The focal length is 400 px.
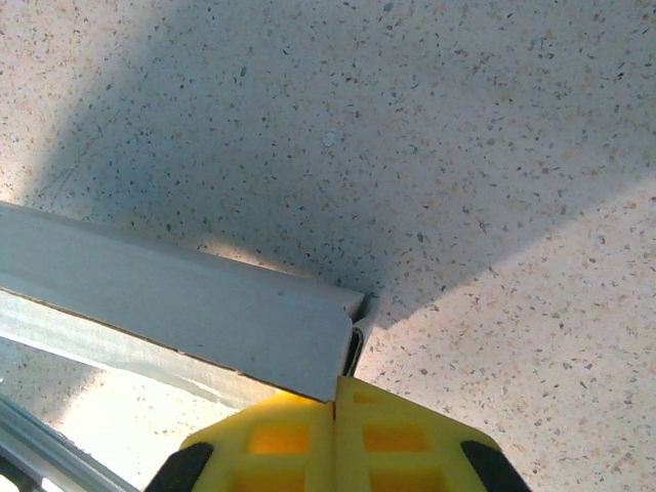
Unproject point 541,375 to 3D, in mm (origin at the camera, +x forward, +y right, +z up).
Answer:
(205, 109, -65)

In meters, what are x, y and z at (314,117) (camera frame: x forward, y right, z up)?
(0.220, -0.008, 0.073)

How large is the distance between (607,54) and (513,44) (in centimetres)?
4.1

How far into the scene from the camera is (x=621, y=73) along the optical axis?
0.587 ft

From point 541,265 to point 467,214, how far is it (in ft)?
0.14

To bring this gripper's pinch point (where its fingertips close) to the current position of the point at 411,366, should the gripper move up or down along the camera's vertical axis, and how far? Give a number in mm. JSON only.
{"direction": "down", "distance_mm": 30}

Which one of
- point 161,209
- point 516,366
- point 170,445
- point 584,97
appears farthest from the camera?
point 170,445

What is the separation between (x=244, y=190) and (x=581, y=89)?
17.9cm

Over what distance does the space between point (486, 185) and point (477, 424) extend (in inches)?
5.07

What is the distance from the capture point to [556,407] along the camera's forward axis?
205 millimetres

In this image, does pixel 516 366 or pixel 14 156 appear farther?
pixel 14 156

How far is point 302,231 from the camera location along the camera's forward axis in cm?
23.0

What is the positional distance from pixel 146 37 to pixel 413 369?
253 millimetres

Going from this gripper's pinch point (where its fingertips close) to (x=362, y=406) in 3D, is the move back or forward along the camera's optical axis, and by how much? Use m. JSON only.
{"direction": "back", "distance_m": 0.017}

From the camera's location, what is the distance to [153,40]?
0.789ft

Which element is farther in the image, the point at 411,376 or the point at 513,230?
the point at 411,376

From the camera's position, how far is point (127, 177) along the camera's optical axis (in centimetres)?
25.8

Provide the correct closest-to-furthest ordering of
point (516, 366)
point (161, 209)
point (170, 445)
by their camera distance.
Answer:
1. point (516, 366)
2. point (161, 209)
3. point (170, 445)

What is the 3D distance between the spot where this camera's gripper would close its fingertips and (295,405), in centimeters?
1.9

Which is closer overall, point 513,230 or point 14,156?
point 513,230

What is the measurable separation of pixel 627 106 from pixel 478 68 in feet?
0.23

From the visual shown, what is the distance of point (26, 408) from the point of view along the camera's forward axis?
312mm

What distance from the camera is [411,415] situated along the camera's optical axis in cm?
7.2

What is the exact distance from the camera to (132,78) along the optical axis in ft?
0.81

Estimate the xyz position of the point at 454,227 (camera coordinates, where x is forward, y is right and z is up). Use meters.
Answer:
(0.207, 0.065, 0.012)

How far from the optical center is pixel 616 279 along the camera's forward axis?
7.47 inches

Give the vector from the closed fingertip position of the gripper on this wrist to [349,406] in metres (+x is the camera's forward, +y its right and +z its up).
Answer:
(-0.017, 0.002, 0.005)
